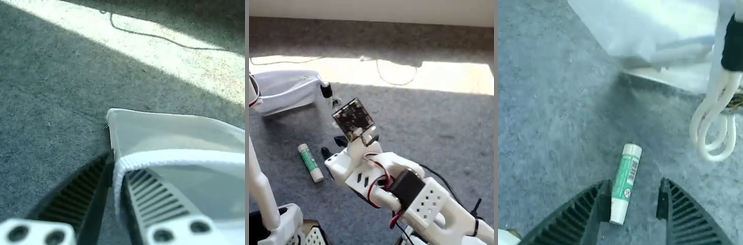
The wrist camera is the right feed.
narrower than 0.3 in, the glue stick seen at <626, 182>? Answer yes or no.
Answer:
no
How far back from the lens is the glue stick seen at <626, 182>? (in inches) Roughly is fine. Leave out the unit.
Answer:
10
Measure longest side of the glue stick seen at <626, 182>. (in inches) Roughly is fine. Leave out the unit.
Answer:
3
